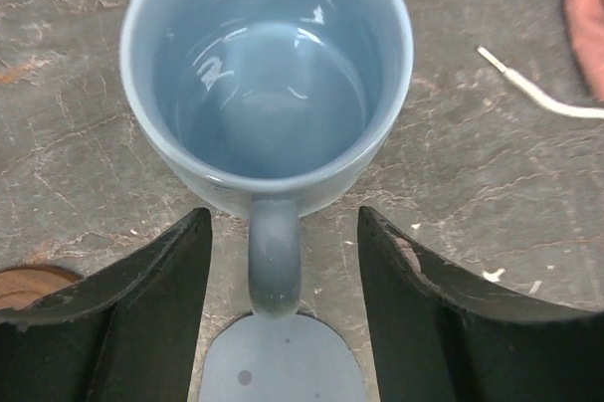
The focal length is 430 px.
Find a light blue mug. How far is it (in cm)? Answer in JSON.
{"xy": [268, 39], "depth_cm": 17.4}
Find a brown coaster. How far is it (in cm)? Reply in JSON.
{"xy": [7, 290], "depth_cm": 20.4}
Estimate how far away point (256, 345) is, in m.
0.21
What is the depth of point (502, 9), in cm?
24.0
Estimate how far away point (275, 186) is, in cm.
12.2
